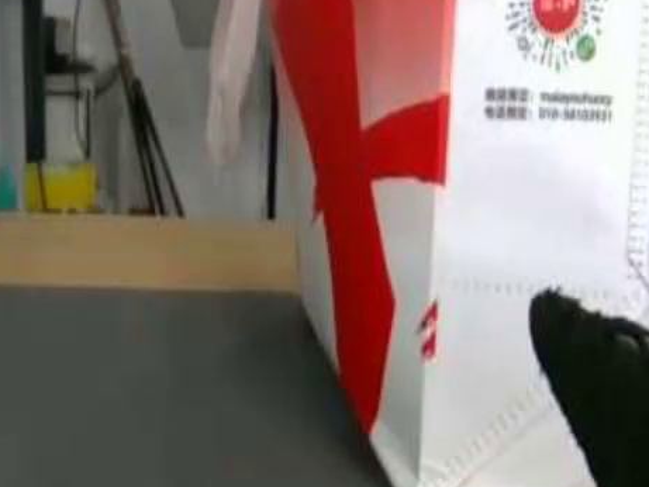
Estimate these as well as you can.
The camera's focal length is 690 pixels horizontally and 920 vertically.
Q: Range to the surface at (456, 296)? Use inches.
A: About 13.8 inches.
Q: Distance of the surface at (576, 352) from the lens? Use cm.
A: It's roughly 12.3 centimeters from the lens.
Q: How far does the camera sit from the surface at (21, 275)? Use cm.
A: I'd say 62.2 centimeters.
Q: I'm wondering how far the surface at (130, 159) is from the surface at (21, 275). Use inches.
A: About 96.6 inches apart.
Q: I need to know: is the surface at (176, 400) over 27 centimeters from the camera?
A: Yes.
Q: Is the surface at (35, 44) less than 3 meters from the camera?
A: Yes.
